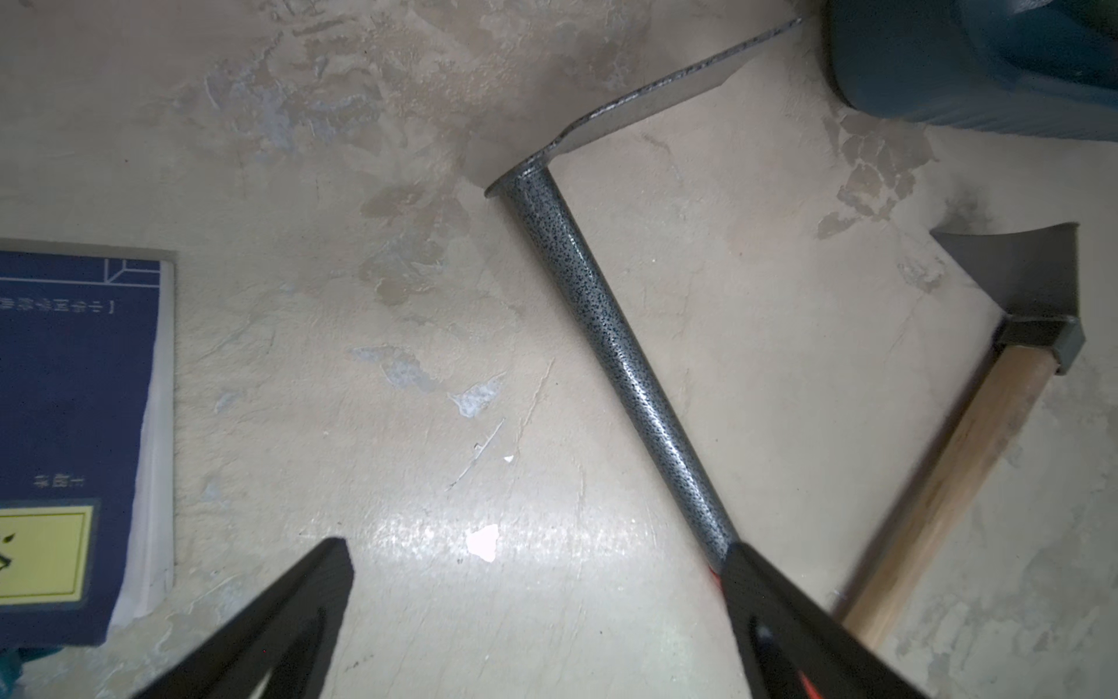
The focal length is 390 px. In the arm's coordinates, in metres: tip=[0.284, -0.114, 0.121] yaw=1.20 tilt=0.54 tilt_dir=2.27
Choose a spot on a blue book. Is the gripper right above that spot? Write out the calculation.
Blue book: pixel (87, 311)
Spot straight below the gripper: (485, 447)
Gap right in the picture ≈ -0.149 m
Gap up in the picture ≈ 0.060 m
Picture right, in the arm's axes = (cos(yaw), sin(yaw)) = (cos(1.20), sin(1.20)) = (0.362, 0.932)
Picture up, in the arm's axes = (-sin(yaw), cos(yaw)) = (-0.932, 0.362)
Move = gap right × picture right + gap up × picture up = -0.149 × (0.362, 0.932) + 0.060 × (-0.932, 0.362) = (-0.110, -0.117) m
Target = tip + move = (0.284, -0.114) + (-0.110, -0.117) = (0.174, -0.231) m
Length of the move = √((-0.110)² + (-0.117)²) = 0.161 m
Lined up (within 0.02 m)? 0.161 ≥ 0.02, so no
